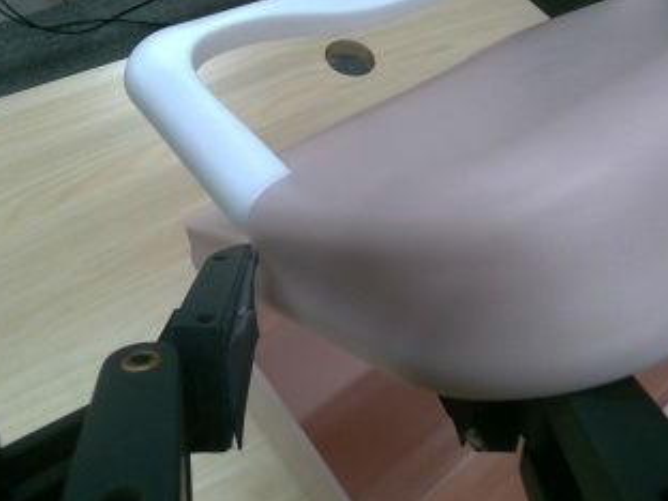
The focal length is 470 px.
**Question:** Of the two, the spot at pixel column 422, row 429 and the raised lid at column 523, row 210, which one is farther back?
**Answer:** It would be the spot at pixel column 422, row 429.

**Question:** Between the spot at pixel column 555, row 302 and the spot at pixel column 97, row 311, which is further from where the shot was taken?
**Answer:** My answer is the spot at pixel column 97, row 311.

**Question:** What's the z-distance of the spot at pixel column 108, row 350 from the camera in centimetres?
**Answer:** It's roughly 28.2 cm from the lens.

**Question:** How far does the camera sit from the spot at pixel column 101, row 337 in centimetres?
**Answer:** Looks like 28.5 cm.

